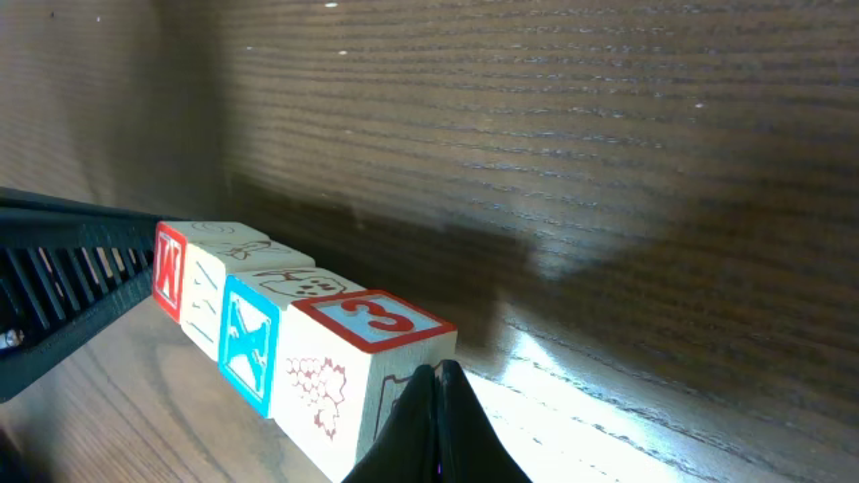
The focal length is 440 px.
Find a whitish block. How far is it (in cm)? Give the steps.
Pixel: (216, 259)
Edge pixels: (180, 324), (266, 240)
Size in pixels = √((266 − 180)² + (324 − 240)²) = 120 px
Physical size ≈ 3.8 cm
Distance from the camera = focal length × physical size ÷ size in pixels = 440 × 3.8 ÷ 120 = 13.9 cm
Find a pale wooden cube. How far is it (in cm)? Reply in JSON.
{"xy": [177, 234], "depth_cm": 14.5}
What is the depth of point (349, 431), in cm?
8.7
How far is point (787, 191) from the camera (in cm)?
8.7
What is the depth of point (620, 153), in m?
0.103
